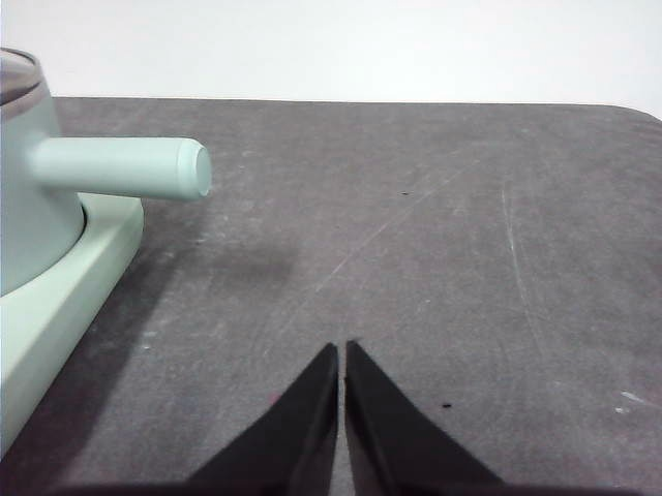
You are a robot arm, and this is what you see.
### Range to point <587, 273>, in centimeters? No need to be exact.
Around 35 cm

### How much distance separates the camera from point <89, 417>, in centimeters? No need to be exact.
Around 24 cm

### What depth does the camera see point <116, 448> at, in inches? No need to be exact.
Around 9 in

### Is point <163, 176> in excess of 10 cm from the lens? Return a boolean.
True

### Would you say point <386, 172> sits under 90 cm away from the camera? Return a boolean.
True

